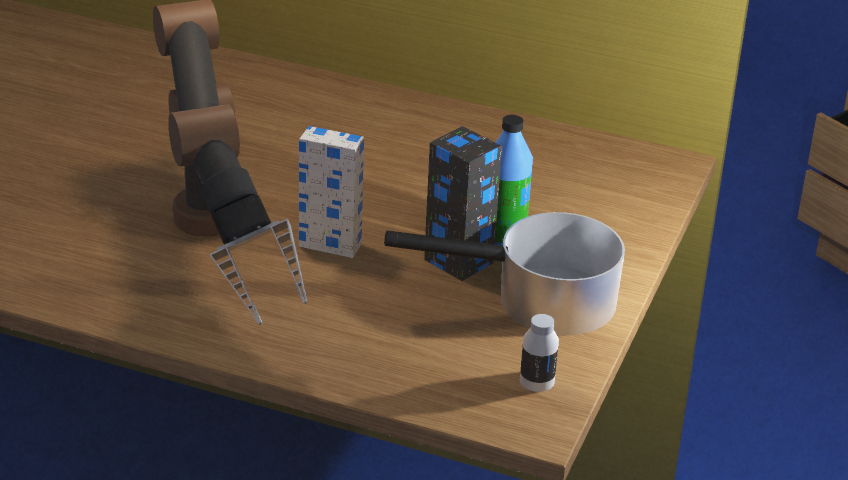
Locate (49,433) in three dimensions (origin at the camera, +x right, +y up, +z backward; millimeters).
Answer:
(-727, -375, -3480)

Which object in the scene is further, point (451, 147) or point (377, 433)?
point (377, 433)

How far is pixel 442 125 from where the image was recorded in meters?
2.956

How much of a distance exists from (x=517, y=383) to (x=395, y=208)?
45.3cm

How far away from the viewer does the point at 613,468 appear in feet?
10.913

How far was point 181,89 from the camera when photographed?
2.463 m

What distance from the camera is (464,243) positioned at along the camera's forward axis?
8.140 feet

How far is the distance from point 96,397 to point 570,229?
1356mm

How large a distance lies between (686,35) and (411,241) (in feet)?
2.108

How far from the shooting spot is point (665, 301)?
3.091 metres

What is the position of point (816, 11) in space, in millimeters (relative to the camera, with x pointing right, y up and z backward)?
(1127, 656, -5150)

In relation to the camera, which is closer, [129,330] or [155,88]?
[129,330]

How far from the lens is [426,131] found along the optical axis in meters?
2.938

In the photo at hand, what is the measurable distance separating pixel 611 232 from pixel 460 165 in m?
0.240

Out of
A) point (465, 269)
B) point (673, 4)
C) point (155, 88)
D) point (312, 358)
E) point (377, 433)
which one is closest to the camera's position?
point (312, 358)

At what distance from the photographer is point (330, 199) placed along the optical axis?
8.467ft

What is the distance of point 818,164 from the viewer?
383.9cm

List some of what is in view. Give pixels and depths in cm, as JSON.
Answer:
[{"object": "pot", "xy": [550, 256], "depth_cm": 261.1}]
